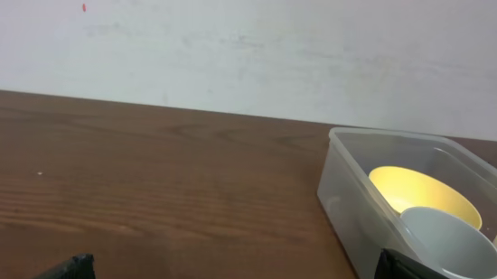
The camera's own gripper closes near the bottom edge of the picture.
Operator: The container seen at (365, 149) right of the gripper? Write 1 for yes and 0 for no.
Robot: 1
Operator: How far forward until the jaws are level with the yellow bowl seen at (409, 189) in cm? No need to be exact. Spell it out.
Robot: Twenty-four centimetres.
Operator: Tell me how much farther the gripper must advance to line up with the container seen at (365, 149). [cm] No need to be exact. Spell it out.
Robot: Twenty-eight centimetres.
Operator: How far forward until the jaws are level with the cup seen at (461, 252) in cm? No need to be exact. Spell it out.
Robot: Twelve centimetres.
